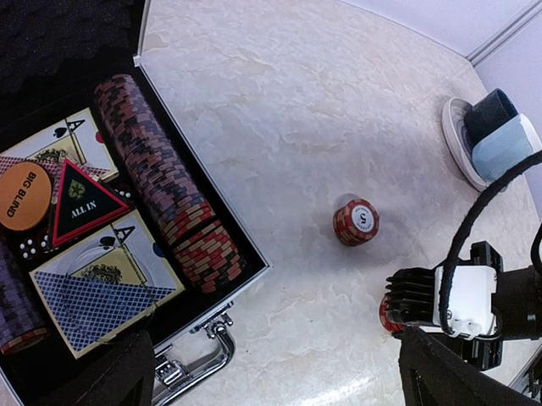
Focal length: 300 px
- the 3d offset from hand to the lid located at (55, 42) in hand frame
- Should be 15.4 cm to the left, 12.3 cm up and 12.4 cm forward.
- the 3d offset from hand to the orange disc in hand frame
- Should be 16.9 cm to the left, 3.1 cm up and 8.4 cm forward.
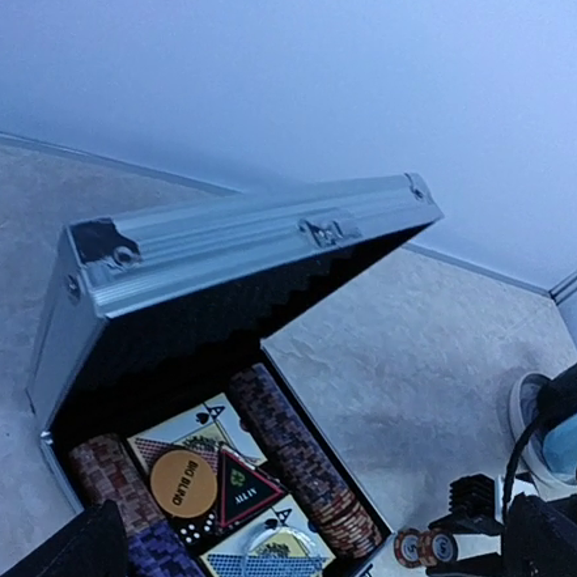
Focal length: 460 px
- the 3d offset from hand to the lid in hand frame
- Should be 3.2 cm to the left, 3.1 cm up and 7.2 cm forward.
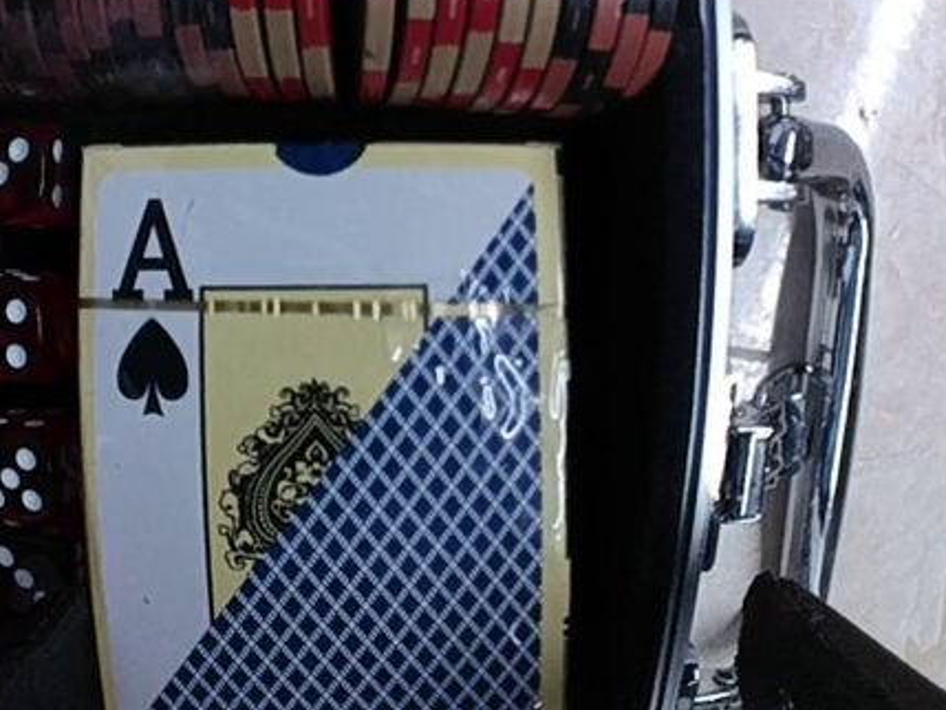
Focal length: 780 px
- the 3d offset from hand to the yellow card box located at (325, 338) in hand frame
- Should be 1.2 cm to the left, 3.5 cm up and 2.0 cm forward.
